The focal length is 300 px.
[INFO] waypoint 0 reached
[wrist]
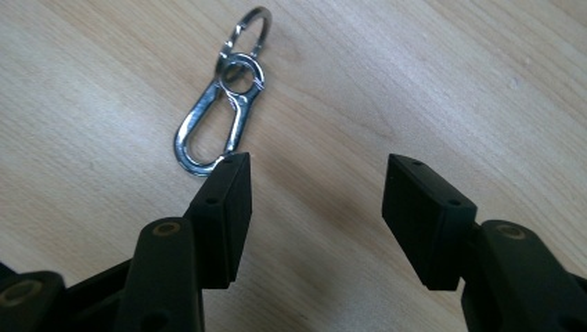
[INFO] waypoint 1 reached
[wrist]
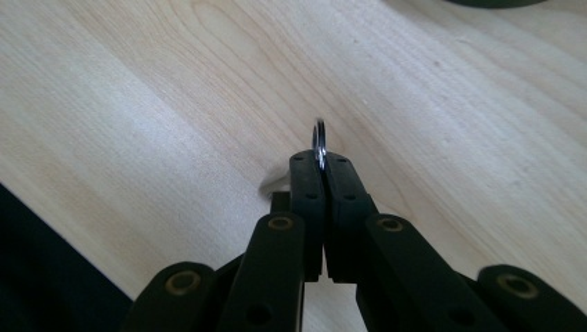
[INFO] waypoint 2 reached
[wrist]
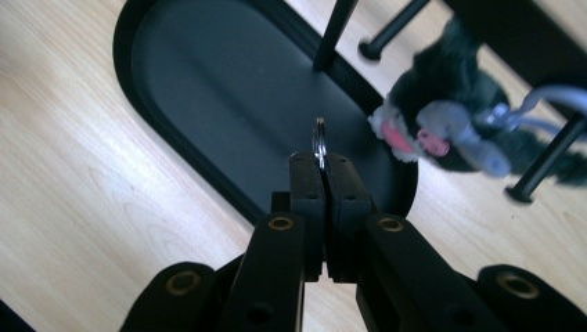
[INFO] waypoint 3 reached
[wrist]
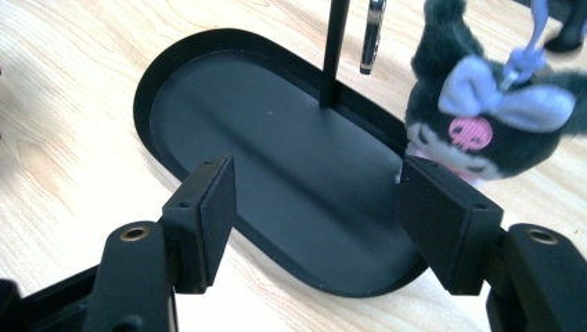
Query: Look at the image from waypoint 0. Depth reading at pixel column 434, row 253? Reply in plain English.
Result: It's 0.073 m away.
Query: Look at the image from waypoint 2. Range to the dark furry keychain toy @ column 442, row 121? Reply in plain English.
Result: 0.153 m.
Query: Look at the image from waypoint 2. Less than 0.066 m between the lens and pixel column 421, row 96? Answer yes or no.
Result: no
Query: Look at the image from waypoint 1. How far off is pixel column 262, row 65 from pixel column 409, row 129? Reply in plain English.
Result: That's roughly 0.079 m.
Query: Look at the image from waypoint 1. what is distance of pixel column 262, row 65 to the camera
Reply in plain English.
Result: Roughly 0.148 m.
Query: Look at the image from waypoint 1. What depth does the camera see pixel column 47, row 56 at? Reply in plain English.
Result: It's 0.153 m away.
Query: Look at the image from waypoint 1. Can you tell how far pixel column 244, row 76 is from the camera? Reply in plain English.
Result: Estimated at 0.149 m.
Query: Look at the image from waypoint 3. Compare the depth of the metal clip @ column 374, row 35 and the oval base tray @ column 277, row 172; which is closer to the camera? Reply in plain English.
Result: The metal clip.
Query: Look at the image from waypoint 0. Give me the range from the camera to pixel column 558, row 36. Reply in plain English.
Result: I'd say 0.120 m.
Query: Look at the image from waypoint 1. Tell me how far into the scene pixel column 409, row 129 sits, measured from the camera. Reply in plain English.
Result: Roughly 0.148 m.
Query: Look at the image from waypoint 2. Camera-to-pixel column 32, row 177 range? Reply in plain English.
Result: Maybe 0.272 m.
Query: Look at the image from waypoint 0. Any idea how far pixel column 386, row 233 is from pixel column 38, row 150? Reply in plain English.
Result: That's roughly 0.141 m.
